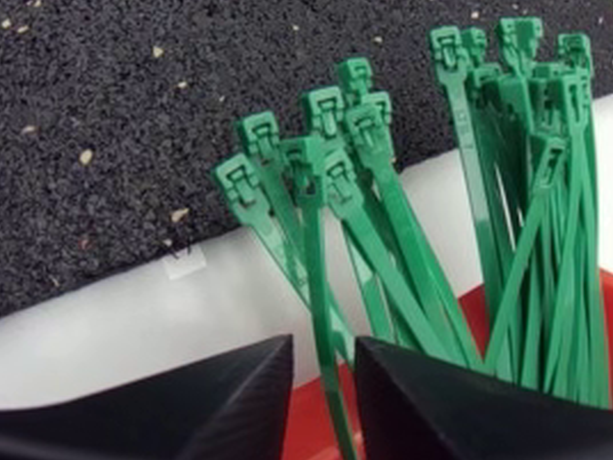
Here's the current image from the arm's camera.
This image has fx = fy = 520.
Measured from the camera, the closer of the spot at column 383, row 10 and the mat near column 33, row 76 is the mat near column 33, row 76.
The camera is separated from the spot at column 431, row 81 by 216 mm.
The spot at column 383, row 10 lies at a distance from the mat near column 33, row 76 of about 147 mm.
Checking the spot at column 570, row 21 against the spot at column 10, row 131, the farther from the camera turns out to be the spot at column 570, row 21.
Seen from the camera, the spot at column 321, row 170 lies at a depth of 105 mm.
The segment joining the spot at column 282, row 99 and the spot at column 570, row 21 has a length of 192 mm.
